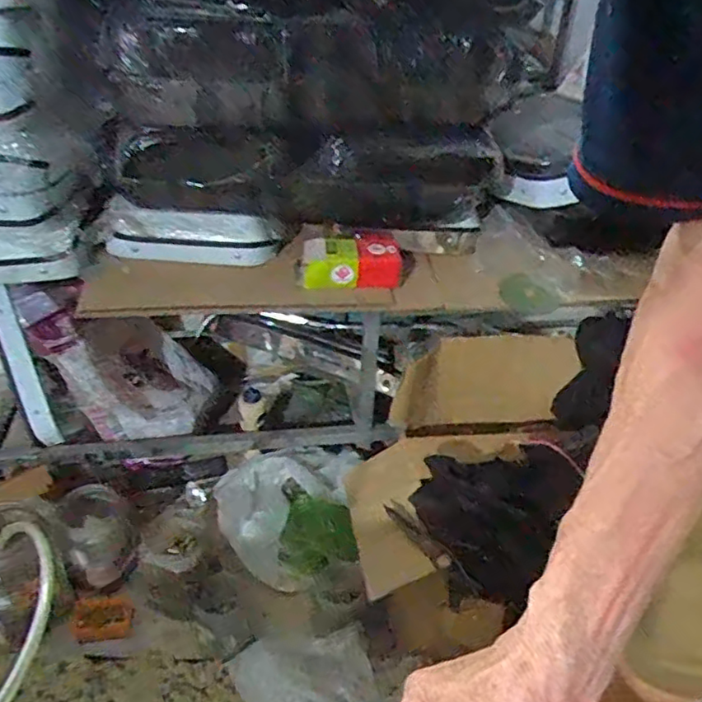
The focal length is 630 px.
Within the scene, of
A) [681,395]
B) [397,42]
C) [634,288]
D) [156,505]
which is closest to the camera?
[681,395]

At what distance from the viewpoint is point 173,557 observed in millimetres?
1176

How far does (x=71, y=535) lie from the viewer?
116.0 cm

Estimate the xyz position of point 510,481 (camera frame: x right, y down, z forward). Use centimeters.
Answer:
(26.5, 21.7, 104.5)

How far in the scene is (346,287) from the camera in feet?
3.388

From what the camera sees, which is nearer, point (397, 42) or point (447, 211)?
point (397, 42)

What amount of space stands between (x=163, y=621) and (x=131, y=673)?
0.133m

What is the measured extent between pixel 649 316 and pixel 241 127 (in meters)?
0.787

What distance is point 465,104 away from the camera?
964 mm

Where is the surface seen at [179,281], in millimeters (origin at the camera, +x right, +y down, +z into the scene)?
(-281, -114, 1028)

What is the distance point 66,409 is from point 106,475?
7.42 inches

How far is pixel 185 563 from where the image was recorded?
3.834 ft

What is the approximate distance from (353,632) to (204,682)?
26.7 cm

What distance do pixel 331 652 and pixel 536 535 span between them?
1.395ft

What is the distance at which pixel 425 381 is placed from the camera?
1.288 metres

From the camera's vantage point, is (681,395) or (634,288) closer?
(681,395)

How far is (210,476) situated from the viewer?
147.6 cm

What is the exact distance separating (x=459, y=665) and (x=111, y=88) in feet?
2.798

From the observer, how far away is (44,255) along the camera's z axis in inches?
40.46

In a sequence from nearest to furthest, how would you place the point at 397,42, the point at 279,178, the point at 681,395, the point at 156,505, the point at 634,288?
1. the point at 681,395
2. the point at 397,42
3. the point at 279,178
4. the point at 634,288
5. the point at 156,505

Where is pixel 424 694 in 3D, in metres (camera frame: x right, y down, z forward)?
(0.040, 0.186, 0.340)

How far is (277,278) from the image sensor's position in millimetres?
1041
